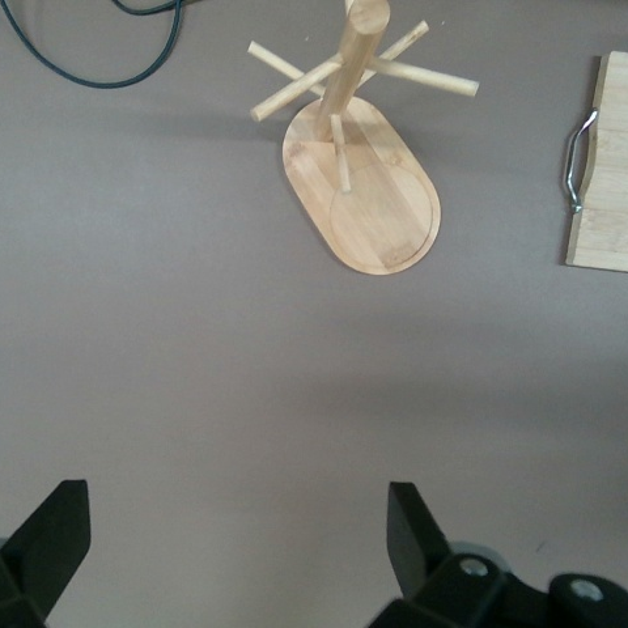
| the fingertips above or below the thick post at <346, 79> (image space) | below |
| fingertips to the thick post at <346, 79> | 13 inches |
